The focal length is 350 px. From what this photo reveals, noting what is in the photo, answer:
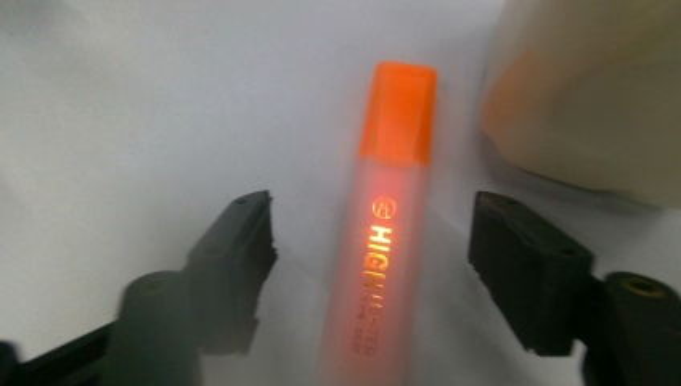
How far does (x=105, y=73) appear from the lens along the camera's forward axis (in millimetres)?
148

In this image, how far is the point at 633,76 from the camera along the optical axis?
0.068 meters

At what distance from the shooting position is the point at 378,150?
116 millimetres

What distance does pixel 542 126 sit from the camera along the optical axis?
94mm

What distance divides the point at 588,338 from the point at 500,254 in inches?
0.90

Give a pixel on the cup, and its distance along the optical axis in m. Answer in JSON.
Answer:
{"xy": [585, 97], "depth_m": 0.078}

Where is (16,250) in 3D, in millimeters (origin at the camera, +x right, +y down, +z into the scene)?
(-115, 21, 124)

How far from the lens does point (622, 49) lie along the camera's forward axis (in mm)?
65

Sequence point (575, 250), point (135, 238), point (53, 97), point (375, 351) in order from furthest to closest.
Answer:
point (53, 97) > point (135, 238) > point (375, 351) > point (575, 250)

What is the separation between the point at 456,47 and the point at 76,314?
17.2 cm

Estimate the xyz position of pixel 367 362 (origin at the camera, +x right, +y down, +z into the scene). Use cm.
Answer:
(0.7, 4.6, 9.4)

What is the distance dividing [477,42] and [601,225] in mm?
84

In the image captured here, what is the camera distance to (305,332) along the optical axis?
11.1 cm

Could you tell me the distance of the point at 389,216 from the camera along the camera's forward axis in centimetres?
10.8

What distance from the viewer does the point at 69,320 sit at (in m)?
0.115

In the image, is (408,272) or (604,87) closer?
(604,87)

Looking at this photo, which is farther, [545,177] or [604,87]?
[545,177]

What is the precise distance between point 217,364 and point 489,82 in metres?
0.123
